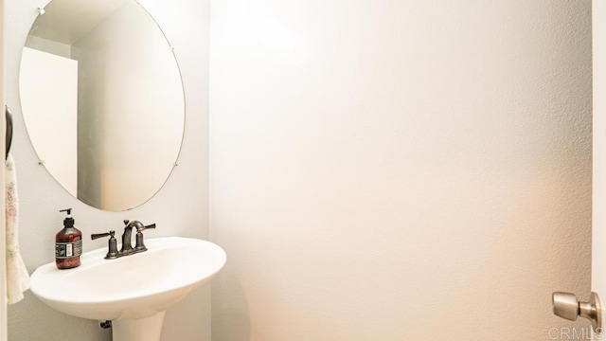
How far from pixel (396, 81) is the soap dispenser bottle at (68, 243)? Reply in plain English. Close to 1.23 m.
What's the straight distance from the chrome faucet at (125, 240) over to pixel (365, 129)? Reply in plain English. approx 1.00 m
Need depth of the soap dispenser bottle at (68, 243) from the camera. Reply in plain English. Close to 1.13 m.
